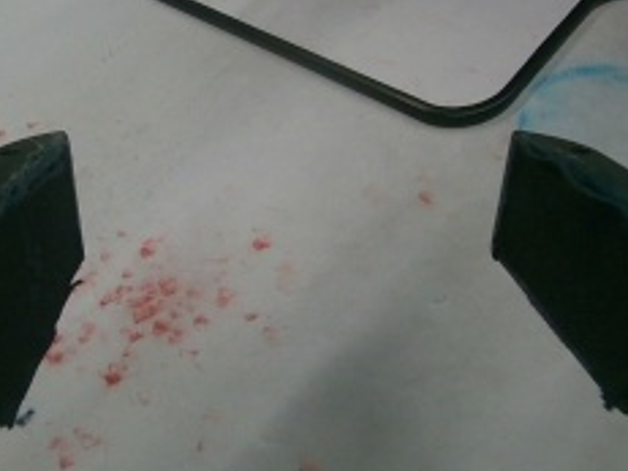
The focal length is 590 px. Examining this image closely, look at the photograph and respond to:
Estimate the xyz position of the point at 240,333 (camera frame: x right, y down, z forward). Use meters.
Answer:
(-0.018, 0.024, 0.145)

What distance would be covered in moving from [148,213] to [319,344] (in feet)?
0.213

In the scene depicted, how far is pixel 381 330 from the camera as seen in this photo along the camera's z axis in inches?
5.57

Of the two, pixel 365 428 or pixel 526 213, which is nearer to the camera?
pixel 526 213

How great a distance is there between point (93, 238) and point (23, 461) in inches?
2.42

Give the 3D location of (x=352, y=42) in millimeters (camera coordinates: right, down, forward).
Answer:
(12, -63, 191)

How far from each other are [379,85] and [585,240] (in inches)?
4.08

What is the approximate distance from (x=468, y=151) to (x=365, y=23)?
6.1cm

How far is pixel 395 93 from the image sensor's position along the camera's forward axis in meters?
0.175

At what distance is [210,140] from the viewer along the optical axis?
181 millimetres

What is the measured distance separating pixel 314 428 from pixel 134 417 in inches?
1.67

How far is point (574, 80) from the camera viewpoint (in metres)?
0.175

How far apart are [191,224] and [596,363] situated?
109mm

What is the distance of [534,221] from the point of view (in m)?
0.098

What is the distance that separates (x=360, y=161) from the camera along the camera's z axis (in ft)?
0.553

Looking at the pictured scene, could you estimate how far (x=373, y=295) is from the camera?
0.146 meters

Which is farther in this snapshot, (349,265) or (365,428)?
(349,265)

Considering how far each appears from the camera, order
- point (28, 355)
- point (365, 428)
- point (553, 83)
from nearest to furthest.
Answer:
1. point (28, 355)
2. point (365, 428)
3. point (553, 83)

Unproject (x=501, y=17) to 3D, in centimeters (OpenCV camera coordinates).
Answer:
(5.8, -6.8, 18.8)

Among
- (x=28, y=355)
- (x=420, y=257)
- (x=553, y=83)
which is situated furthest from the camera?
(x=553, y=83)

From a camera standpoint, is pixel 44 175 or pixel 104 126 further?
pixel 104 126

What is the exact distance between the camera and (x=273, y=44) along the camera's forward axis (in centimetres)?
19.6

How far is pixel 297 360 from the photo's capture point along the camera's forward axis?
14.0cm
